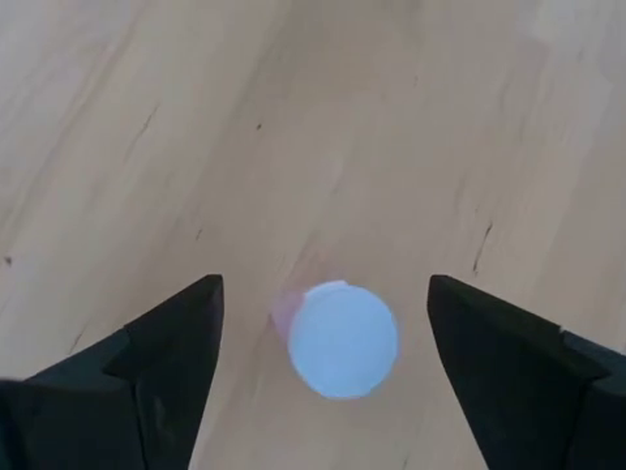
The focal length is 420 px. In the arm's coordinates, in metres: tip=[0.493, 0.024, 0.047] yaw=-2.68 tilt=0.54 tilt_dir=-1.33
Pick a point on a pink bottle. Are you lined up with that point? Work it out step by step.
Pink bottle: pixel (342, 336)
Spot straight below the gripper: (329, 302)
Offset right in the image ≈ 0.002 m
Offset up in the image ≈ -0.008 m
Image right, in the arm's axes = (cos(yaw), sin(yaw)) = (cos(-2.68), sin(-2.68)) = (-0.895, -0.445)
Image up, in the arm's axes = (-sin(yaw), cos(yaw)) = (0.445, -0.895)
Move = offset right × image right + offset up × image up = 0.002 × (-0.895, -0.445) + (-0.008) × (0.445, -0.895) = (-0.005, 0.006) m
Goal = tip + move = (0.493, 0.024) + (-0.005, 0.006) = (0.488, 0.030) m
Distance to move = √((-0.005)² + 0.006²) = 0.008 m
Lined up (within 0.02 m)? 0.008 < 0.02, so yes
